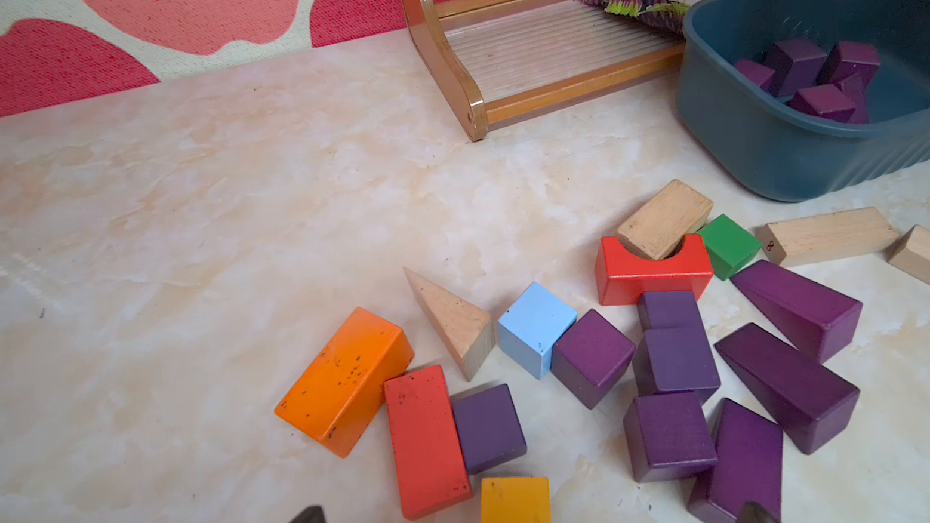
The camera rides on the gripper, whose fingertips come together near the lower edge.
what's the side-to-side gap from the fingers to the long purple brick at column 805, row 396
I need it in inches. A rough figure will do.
right 5 inches

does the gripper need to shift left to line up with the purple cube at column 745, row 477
no

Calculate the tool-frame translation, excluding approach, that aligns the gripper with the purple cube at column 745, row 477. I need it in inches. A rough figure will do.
right 4 inches, down 2 inches

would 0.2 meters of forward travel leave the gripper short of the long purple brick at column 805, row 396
no

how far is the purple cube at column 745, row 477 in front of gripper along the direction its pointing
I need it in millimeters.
58 millimeters

